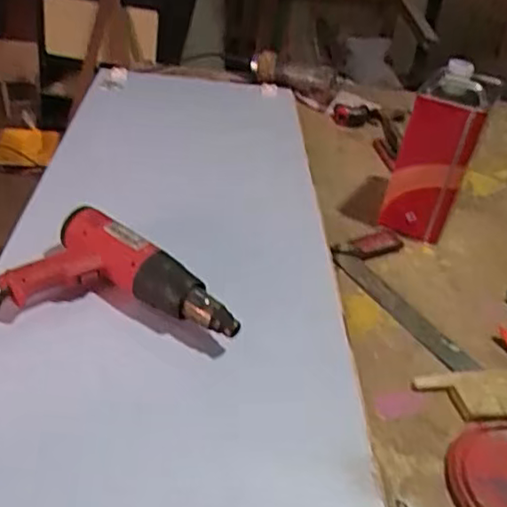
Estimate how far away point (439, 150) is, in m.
0.96
